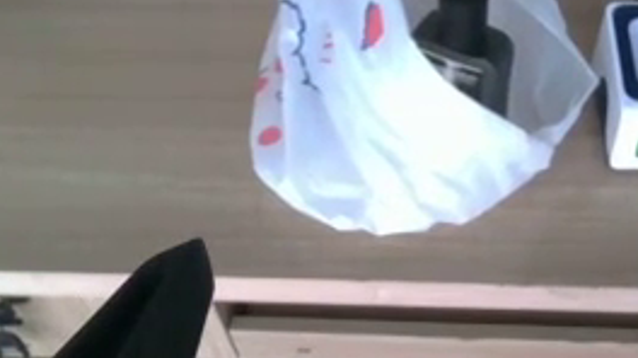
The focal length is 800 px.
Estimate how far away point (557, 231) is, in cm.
54.0
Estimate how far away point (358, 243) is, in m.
0.531
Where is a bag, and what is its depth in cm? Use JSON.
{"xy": [390, 158], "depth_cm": 48.1}
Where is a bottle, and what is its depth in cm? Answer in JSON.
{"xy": [467, 47], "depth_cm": 48.9}
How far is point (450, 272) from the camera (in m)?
0.518
